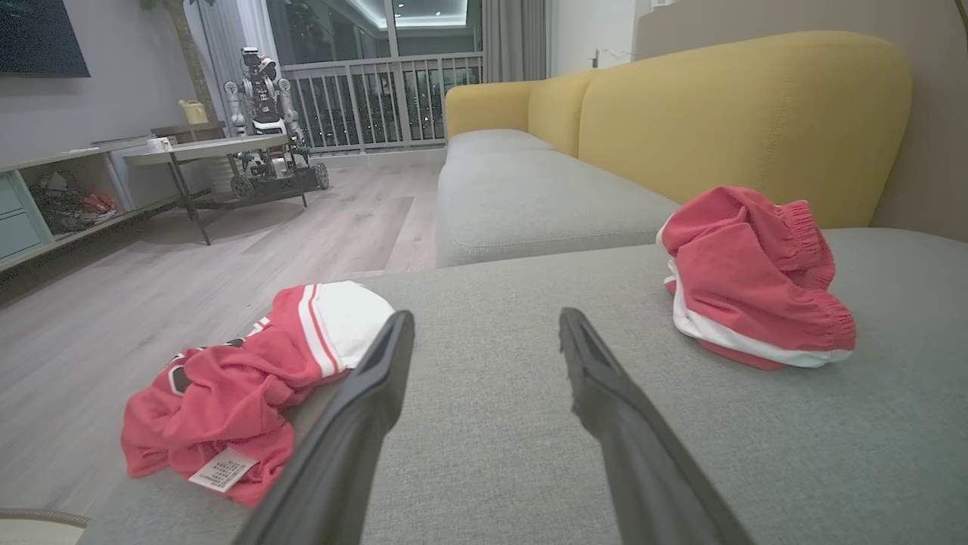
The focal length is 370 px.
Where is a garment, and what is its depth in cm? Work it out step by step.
Location: (761, 312)
Edges: (735, 188), (774, 368)
Size in the image = sqrt((774 - 735)**2 + (368 - 188)**2) = 184 px
True size ~ 14.5 cm
Depth = focal length * true size / size in the image = 370 * 14.5 / 184 = 29.2 cm
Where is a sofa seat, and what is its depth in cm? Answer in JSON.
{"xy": [828, 445], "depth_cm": 22.7}
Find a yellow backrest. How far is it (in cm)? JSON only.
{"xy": [767, 114], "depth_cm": 64.5}
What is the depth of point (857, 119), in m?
0.618
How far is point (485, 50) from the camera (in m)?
3.332
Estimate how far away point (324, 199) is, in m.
2.496
